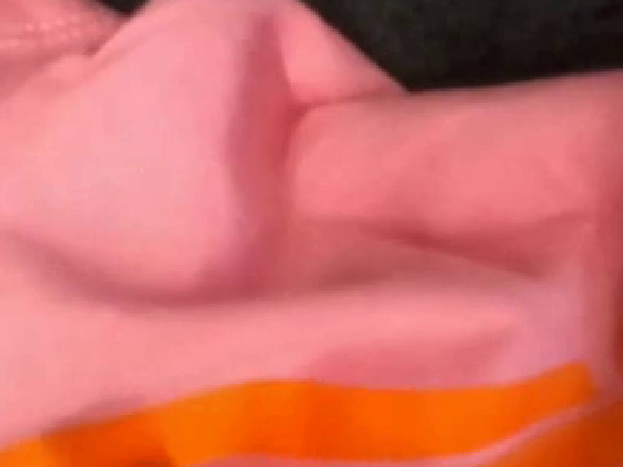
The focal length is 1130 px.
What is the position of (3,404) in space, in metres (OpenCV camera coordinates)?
(-0.041, 0.023, 0.148)

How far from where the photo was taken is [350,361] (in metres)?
0.147

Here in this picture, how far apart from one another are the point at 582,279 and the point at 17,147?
7.7cm

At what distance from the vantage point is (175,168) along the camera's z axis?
151 mm

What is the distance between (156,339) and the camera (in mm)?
147

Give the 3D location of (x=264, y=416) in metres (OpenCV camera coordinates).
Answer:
(-0.006, 0.024, 0.149)

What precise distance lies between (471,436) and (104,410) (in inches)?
1.93

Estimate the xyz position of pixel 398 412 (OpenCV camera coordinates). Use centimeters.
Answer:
(1.2, 2.4, 14.9)

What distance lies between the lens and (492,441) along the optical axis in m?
0.150

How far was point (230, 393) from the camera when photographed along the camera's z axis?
0.148 m

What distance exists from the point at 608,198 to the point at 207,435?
6.2 cm

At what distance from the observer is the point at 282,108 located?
16.0 centimetres

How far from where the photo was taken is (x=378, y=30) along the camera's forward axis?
0.583ft

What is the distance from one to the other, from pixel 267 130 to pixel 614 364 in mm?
57

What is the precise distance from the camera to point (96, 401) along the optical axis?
14.8cm

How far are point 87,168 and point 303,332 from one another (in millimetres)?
36

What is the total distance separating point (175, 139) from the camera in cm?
15.1
